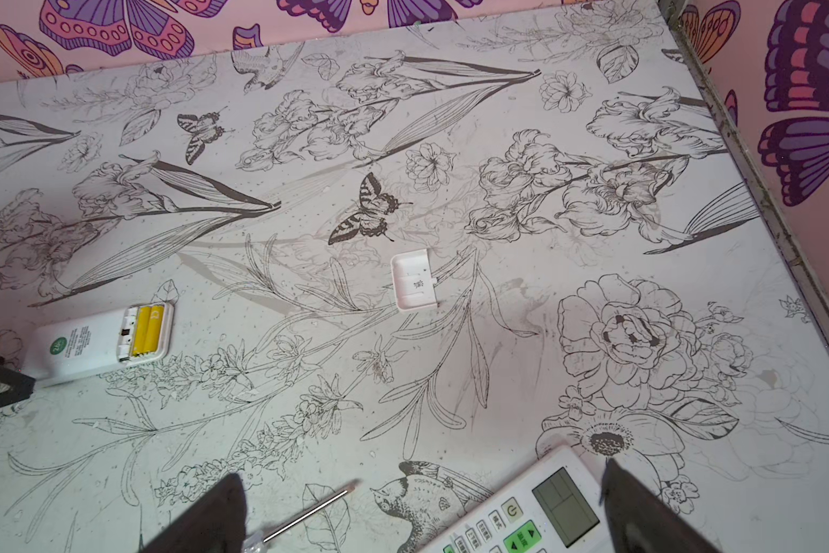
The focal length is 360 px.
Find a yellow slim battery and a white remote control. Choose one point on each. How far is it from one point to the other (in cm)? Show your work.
Yellow slim battery: pixel (144, 309), depth ~ 33.8 cm
White remote control: pixel (508, 551), depth ~ 22.7 cm
Offset in the image plane ~ 34.1 cm
Depth offset = 33.8 - 22.7 = 11.1 cm
Total distance = sqrt(offset in the image plane**2 + depth offset**2) = sqrt(34.1**2 + 11.1**2) = 35.9 cm
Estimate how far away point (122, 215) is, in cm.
41.4
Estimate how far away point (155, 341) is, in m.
0.326
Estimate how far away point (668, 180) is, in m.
0.348
